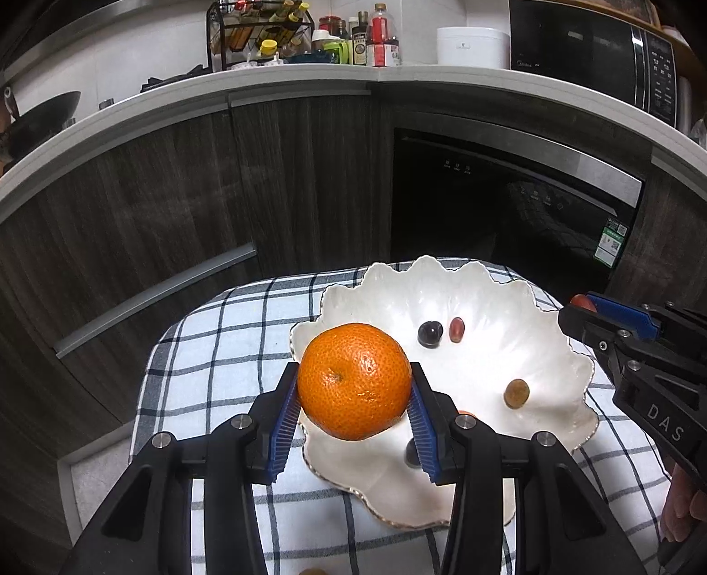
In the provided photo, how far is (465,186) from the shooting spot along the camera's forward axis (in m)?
0.567

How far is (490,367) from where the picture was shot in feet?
0.900

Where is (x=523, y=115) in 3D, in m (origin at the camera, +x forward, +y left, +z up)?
(0.379, -0.316, 0.324)

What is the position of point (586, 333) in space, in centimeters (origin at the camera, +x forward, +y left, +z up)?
(10.6, -12.0, -2.2)

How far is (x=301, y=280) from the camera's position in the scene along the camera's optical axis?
41.2cm

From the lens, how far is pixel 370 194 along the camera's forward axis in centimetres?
77.5

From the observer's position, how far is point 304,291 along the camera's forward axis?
1.279 feet

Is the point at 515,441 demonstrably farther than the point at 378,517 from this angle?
No

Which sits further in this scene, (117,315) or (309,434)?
(117,315)

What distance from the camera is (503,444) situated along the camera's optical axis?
64 mm

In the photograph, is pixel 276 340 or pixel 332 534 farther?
pixel 276 340

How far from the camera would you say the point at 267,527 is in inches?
6.13

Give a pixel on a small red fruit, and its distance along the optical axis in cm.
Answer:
(456, 328), 30.3 cm

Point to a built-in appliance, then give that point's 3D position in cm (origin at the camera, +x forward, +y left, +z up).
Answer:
[516, 207], at (48.8, -33.2, 16.7)

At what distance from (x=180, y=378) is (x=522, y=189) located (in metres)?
0.643

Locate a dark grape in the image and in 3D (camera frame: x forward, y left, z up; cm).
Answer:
(430, 333), at (29.2, -8.3, -4.9)

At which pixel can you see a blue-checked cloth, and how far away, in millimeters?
[220,352], 302 millimeters

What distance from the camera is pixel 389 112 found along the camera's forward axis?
0.628 m

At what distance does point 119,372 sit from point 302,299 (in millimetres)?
567

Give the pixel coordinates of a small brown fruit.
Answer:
(313, 574)

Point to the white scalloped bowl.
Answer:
(552, 348)

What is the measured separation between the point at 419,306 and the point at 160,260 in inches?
20.25

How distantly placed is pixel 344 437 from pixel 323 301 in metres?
0.194
